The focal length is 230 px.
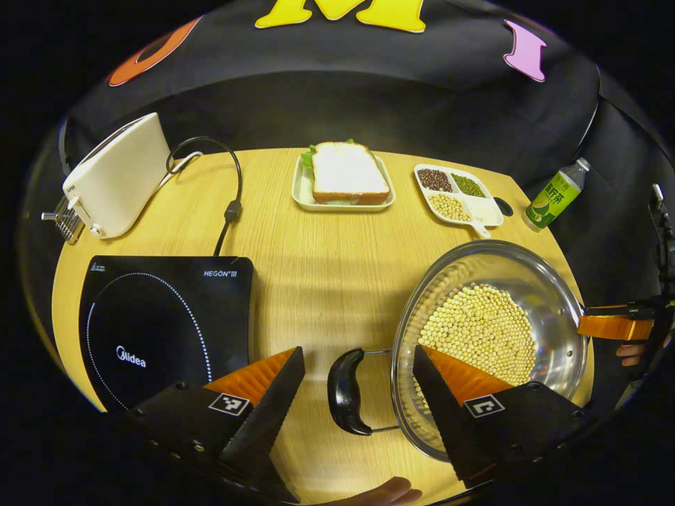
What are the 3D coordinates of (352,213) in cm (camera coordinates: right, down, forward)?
(2.0, -6.2, 31.0)

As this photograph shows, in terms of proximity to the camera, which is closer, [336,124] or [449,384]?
[449,384]

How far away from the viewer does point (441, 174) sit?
383 millimetres

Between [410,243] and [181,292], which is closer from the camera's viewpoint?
[181,292]

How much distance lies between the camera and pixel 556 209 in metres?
0.290

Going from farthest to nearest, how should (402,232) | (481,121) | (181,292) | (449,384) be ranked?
(481,121) → (402,232) → (181,292) → (449,384)

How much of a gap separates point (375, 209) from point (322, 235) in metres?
0.090

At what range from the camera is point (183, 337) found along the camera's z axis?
0.492 feet

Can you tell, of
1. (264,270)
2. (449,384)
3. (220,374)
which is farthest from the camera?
(264,270)

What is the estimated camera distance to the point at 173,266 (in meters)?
0.193

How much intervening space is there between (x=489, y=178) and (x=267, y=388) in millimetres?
606

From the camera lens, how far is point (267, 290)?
234 millimetres

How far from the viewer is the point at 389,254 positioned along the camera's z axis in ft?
0.903

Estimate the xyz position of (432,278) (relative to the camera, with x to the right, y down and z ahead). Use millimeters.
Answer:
(78, 24, 173)

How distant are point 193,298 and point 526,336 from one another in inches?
15.43

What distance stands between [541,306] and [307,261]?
1.037 ft

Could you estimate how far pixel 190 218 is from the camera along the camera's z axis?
0.913ft

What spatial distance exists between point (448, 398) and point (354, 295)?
0.170m

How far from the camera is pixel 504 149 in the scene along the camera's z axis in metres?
0.504

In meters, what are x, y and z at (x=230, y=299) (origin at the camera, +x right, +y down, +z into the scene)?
(-0.096, 0.046, 0.180)

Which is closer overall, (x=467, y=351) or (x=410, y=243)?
(x=467, y=351)

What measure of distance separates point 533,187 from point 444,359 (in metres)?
1.021

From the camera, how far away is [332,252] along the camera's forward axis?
0.884ft
